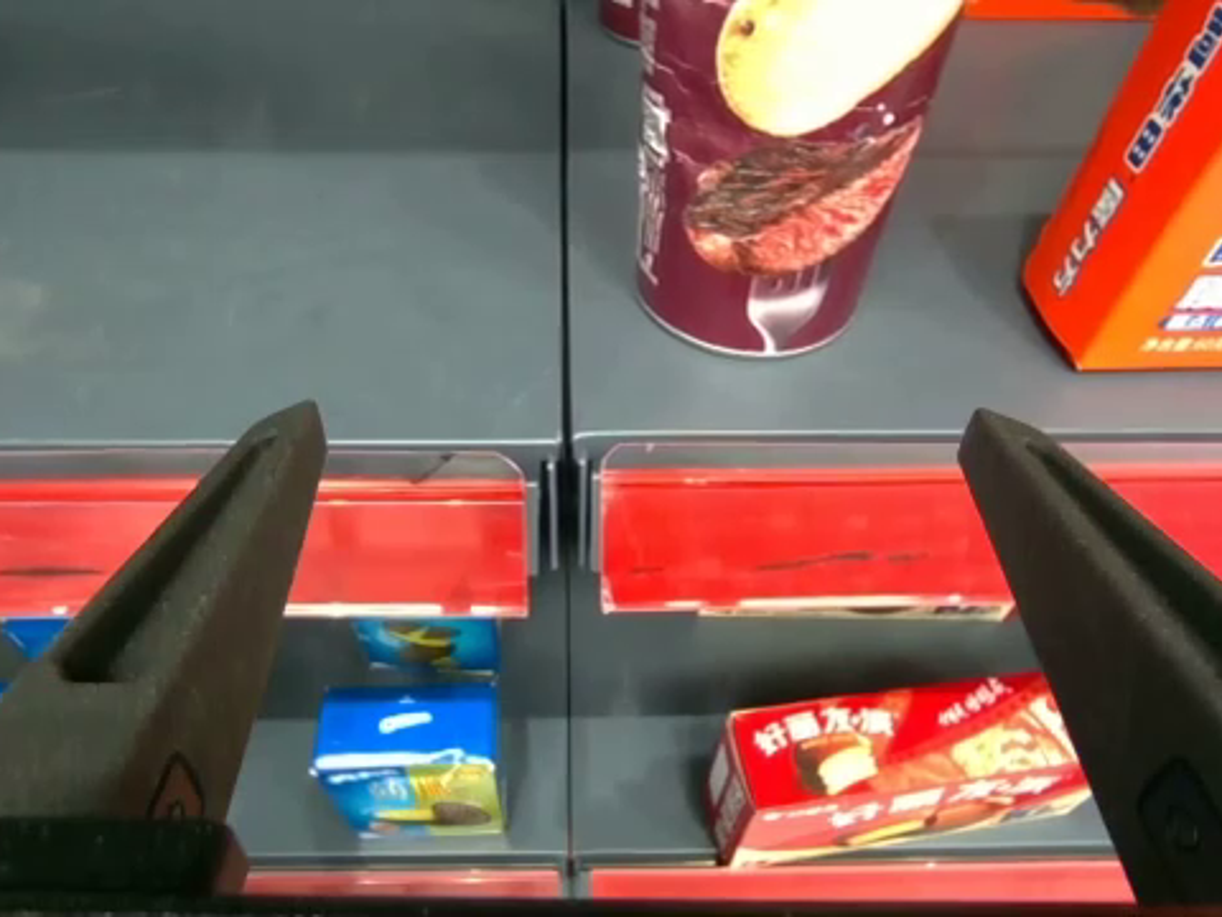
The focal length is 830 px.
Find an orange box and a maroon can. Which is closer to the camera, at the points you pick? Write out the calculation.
Orange box: at (1218, 258), depth ~ 20.0 cm
Maroon can: at (787, 80), depth ~ 17.4 cm
Depths: 17.4 < 20.0
Closer: maroon can
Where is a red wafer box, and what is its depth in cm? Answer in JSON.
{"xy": [856, 773], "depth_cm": 45.7}
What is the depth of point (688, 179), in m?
0.201
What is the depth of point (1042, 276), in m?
0.237
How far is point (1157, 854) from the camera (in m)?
0.081
